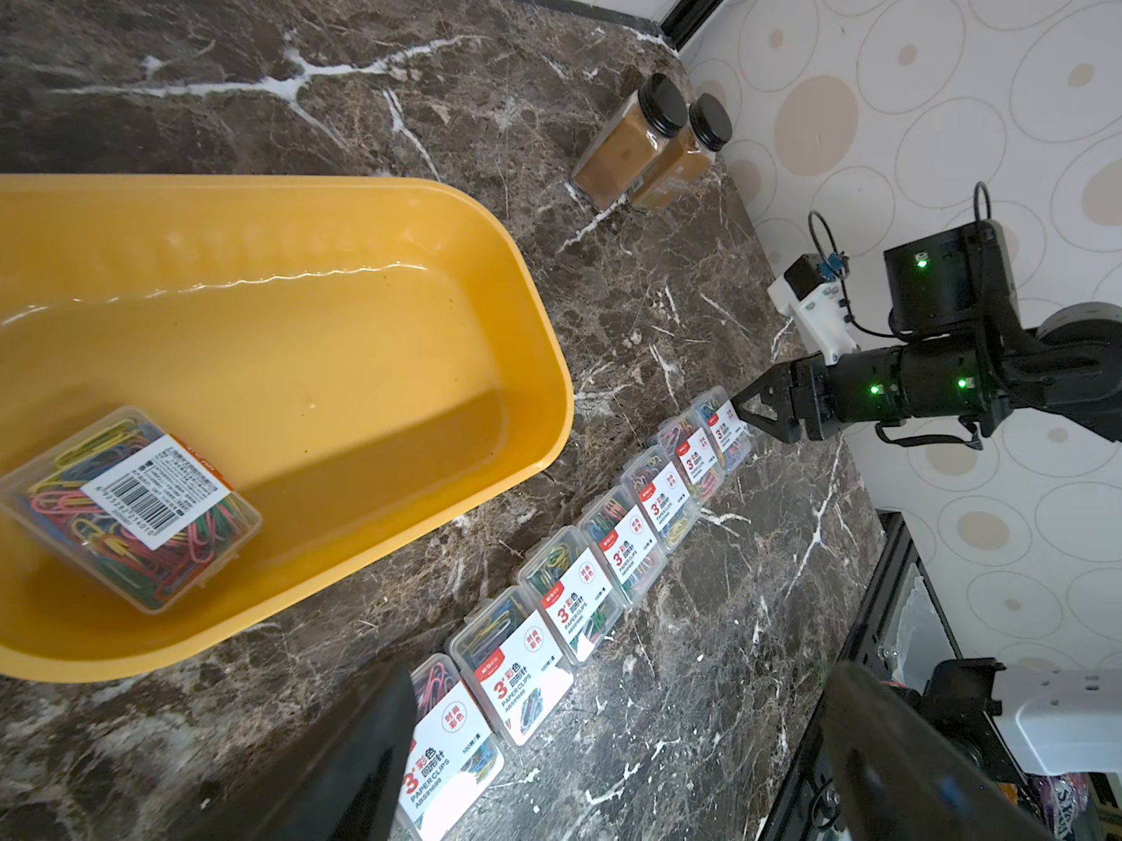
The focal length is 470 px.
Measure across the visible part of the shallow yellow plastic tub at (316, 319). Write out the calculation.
Physical size ≈ 17.4 cm
Opposite edges: (261, 177), (261, 619)
Apparent size = 619 - 177 = 442 px
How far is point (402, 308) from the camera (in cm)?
29.4
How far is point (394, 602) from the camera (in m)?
0.260
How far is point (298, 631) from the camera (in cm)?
23.1
